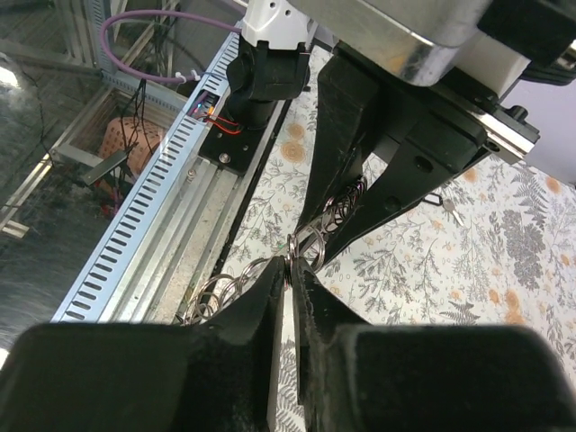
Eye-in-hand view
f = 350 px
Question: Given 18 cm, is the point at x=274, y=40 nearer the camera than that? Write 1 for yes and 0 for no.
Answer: 0

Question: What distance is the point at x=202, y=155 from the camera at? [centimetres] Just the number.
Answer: 47.5

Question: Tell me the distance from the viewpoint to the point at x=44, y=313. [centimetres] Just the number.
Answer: 35.0

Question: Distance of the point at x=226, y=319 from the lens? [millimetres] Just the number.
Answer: 82

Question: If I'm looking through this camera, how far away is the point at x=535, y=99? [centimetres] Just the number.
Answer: 68.8

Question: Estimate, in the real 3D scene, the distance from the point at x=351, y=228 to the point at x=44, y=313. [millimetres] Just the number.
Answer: 342

